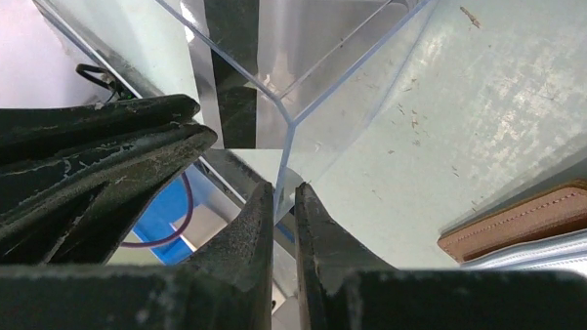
> Where does the brown cover @ [575, 206] sit laterally compared with the fingertips?
Options: left by 0.08 m | right by 0.08 m
right by 0.08 m
